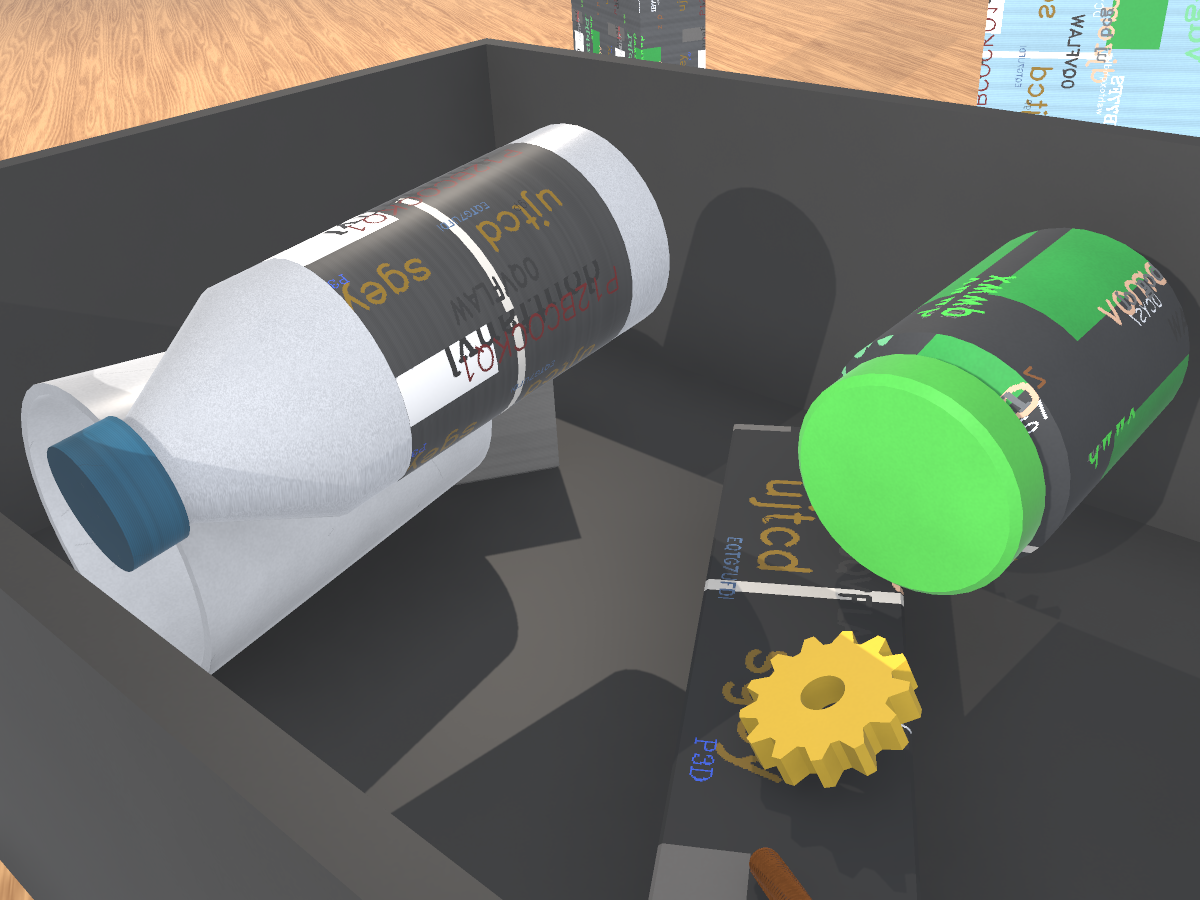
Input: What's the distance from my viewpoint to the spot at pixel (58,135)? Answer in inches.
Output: Approx. 33.5 inches
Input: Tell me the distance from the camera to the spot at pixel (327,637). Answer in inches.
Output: Approx. 13.0 inches
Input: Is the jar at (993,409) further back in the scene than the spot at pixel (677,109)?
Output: No
